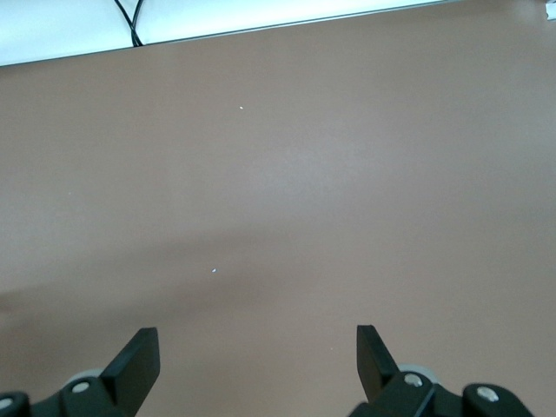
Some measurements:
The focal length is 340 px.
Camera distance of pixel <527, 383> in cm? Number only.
64.3
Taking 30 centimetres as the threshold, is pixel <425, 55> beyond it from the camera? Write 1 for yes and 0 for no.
1
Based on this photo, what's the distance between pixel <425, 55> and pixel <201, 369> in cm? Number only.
70.9
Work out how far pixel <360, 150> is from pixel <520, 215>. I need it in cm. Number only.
33.1
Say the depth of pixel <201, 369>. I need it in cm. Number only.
61.5
